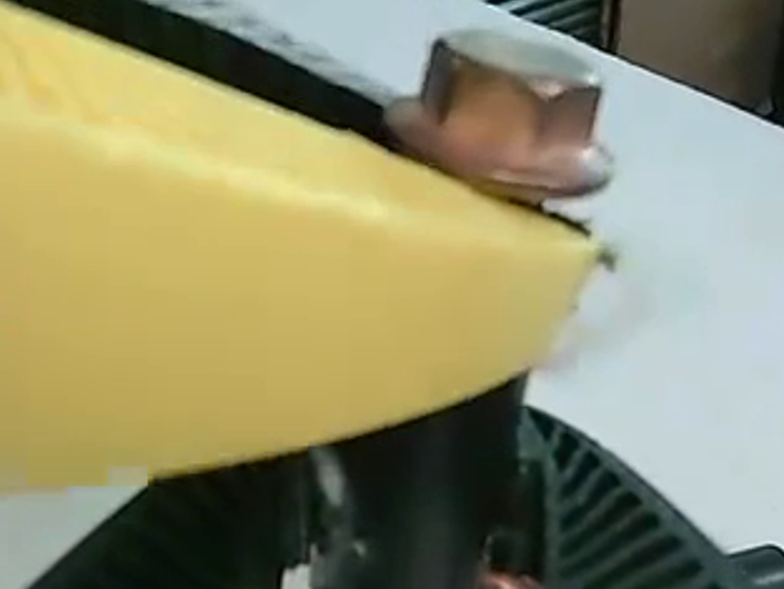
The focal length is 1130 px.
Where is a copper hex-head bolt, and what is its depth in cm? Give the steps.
Position in the image: (504, 114)
Edge pixels: (422, 85), (597, 143)
Span in the image = sqrt((597 - 422)^2 + (143 - 85)^2) = 184 px
Actual span: about 1.6 cm
Depth = focal length * actual span / span in the image = 1130 * 1.6 / 184 = 9.8 cm
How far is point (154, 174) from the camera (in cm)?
6.1
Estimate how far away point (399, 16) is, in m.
0.545
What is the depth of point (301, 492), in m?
0.118
